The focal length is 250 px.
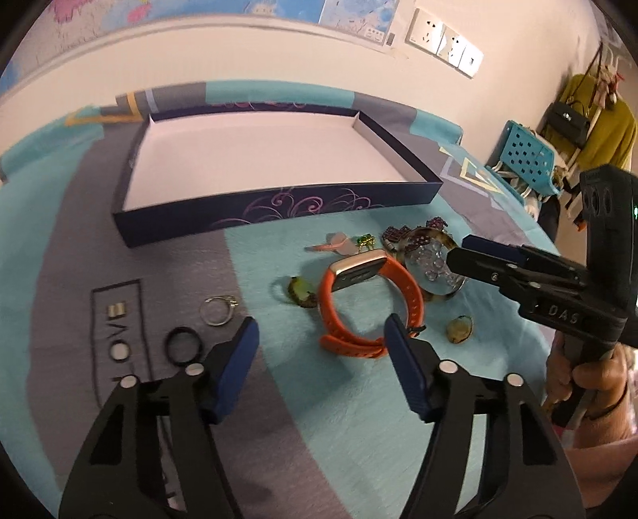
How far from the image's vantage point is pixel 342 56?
31.4 cm

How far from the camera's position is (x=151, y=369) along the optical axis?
0.311ft

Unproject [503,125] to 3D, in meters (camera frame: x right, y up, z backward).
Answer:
(0.645, 0.468, -0.595)

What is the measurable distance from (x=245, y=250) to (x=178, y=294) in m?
0.05

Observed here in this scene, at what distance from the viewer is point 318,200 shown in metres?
0.18

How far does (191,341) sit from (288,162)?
0.617 ft

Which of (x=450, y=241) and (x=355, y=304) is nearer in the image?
(x=355, y=304)

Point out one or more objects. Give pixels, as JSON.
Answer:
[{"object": "silver ring", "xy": [217, 310]}, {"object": "orange band", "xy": [369, 307]}, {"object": "black ring", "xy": [182, 344]}]

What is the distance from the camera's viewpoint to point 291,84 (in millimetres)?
321

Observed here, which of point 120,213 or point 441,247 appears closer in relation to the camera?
point 120,213

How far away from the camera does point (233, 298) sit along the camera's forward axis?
134 millimetres

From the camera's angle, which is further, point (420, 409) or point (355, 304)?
point (355, 304)

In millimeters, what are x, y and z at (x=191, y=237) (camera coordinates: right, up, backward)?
(-89, 13, -151)

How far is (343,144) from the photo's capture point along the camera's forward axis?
291 millimetres

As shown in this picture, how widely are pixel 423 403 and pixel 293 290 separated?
0.10 meters

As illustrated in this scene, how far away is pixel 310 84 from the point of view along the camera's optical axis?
0.34 meters

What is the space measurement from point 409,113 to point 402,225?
37.7 cm

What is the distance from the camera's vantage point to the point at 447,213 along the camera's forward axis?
0.836 feet
